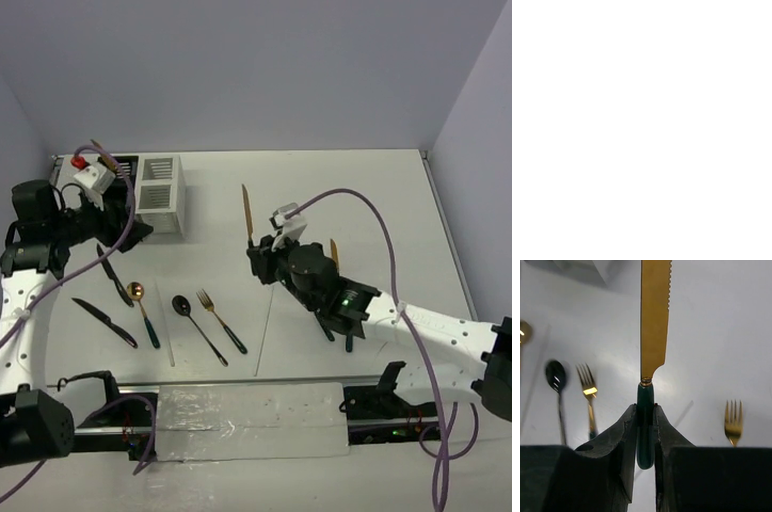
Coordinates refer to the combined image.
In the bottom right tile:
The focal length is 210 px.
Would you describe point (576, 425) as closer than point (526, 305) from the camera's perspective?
Yes

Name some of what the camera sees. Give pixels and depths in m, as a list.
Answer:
- dark green handle (645, 397): 0.132 m

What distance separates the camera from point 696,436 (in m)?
0.291

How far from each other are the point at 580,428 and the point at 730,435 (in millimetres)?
227

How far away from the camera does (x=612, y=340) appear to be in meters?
0.347

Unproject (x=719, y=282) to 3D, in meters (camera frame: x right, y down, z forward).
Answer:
(0.119, -0.168, 0.326)

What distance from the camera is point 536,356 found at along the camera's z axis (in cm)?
37.3

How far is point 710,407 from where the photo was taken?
29.4 cm

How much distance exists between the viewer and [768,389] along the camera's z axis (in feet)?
0.925

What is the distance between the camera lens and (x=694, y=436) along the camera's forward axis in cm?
29.2

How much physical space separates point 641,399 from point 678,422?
7.09 inches

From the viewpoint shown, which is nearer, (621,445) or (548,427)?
(621,445)

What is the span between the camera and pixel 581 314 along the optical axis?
36.9cm

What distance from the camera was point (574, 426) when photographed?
1.091 feet

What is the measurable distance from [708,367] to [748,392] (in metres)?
0.067

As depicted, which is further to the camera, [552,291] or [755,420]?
[552,291]

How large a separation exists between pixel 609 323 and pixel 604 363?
0.230 ft

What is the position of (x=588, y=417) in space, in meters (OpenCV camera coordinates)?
(-0.091, 0.050, 0.330)
